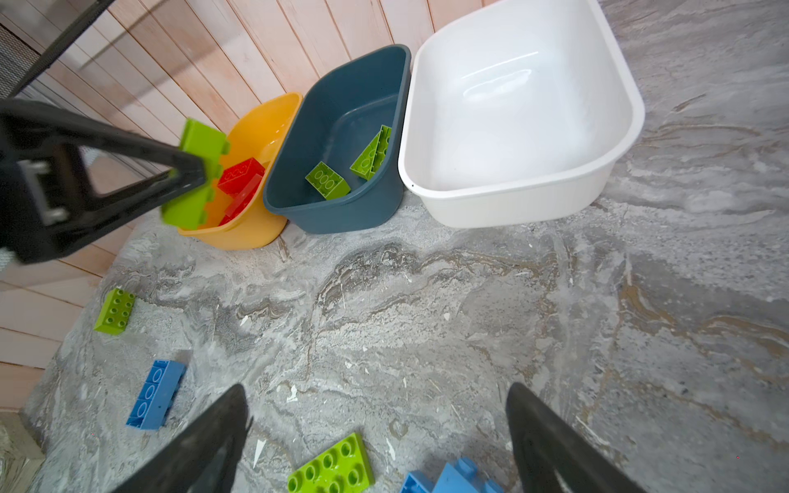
Q1. After a horizontal flip of this photo, the blue lego @ x=162, y=382 would be on which side of the gripper: left or right?
1: left 2: right
A1. 2

Q2. Moving sideways at a steady speed, the blue lego @ x=162, y=382 would exit the picture slowest by heading which way, right or left?
1: right 2: left
A2. 1

